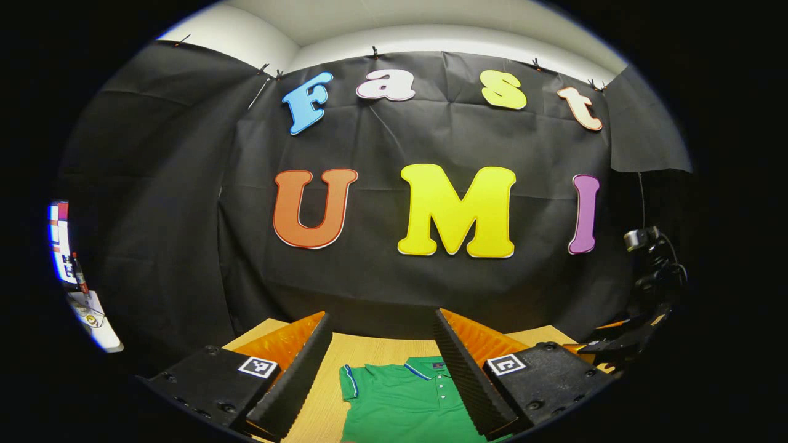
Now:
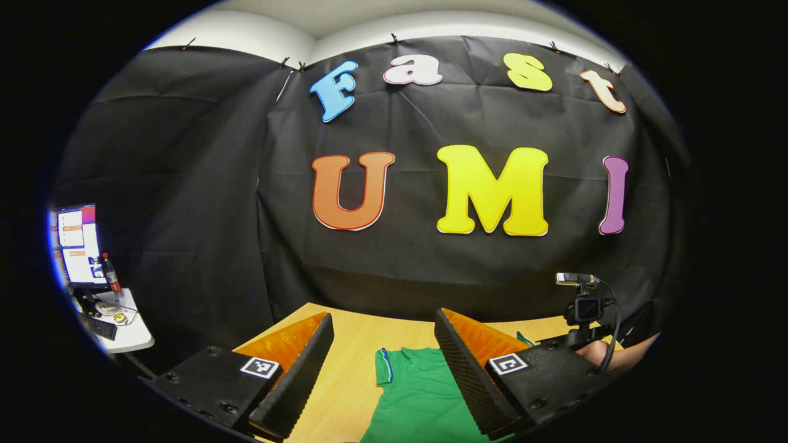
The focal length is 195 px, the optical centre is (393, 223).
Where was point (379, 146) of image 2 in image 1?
[343, 163]
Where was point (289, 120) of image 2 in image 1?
[257, 130]
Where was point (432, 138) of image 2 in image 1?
[397, 155]
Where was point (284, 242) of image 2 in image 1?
[244, 257]
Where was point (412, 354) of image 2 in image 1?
[377, 371]
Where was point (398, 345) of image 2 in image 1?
[362, 362]
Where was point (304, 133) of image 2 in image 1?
[270, 145]
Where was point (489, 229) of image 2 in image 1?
[451, 250]
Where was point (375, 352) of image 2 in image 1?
[338, 369]
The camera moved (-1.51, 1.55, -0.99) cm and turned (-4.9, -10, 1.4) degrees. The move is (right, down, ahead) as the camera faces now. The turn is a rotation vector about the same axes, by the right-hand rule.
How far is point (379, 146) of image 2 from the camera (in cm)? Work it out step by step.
Same point in image 1: (343, 163)
Lens distortion: too large to triangulate
Depth ≈ 46.3 cm
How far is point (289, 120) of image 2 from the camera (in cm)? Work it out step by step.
Same point in image 1: (257, 130)
Lens distortion: too large to triangulate
Depth ≈ 50.3 cm
